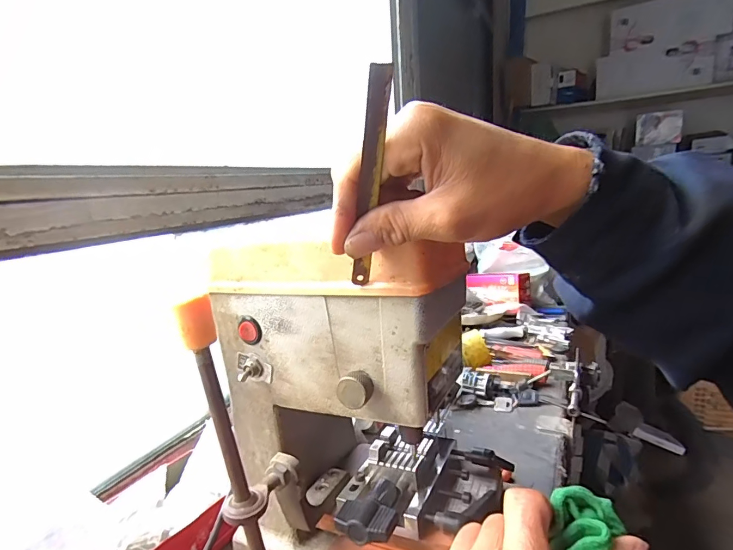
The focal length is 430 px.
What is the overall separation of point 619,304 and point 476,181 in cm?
12.4

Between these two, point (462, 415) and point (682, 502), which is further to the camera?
point (682, 502)

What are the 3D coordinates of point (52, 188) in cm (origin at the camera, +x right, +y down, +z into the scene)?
(-26.1, -7.2, 36.1)

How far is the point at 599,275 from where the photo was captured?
253 millimetres

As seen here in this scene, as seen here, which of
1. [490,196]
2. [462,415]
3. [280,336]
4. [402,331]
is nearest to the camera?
[490,196]

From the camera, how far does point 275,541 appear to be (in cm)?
34.9

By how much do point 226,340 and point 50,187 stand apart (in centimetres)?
19.6

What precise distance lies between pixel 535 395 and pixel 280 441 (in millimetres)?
427

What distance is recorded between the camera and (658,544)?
3.747 feet

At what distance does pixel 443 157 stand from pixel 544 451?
16.95 inches

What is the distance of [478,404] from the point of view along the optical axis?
24.88 inches

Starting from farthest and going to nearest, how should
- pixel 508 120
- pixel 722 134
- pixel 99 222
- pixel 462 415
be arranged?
1. pixel 508 120
2. pixel 722 134
3. pixel 462 415
4. pixel 99 222

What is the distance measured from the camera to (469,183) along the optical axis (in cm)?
21.7

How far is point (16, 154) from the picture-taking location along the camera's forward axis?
1060 millimetres

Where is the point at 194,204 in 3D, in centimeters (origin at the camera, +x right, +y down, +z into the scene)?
(-19.9, -8.1, 50.2)

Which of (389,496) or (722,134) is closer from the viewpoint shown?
(389,496)

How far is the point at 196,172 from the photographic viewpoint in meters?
0.502

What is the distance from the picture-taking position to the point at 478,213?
0.222 metres

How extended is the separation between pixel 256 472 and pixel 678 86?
72.00 inches

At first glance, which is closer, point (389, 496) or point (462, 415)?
point (389, 496)

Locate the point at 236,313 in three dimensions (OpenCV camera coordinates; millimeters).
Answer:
(-99, 29, 332)

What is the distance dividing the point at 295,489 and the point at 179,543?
0.155 m

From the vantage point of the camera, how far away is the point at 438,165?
0.219 m
